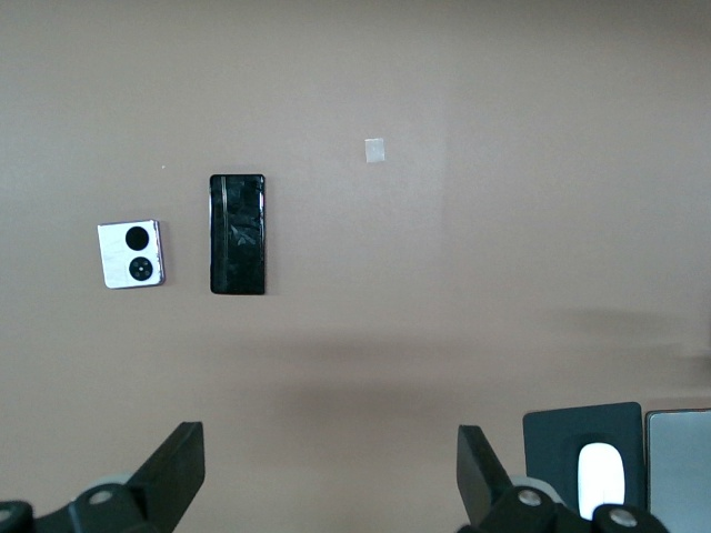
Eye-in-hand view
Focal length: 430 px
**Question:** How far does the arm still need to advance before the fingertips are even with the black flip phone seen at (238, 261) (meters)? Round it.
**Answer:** 0.41m.

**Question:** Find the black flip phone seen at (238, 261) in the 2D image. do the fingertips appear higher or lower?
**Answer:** Lower.

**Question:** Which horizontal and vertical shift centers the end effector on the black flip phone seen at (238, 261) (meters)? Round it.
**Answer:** Left: 0.15m; up: 0.04m.

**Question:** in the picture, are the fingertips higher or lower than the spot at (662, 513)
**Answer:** Higher.

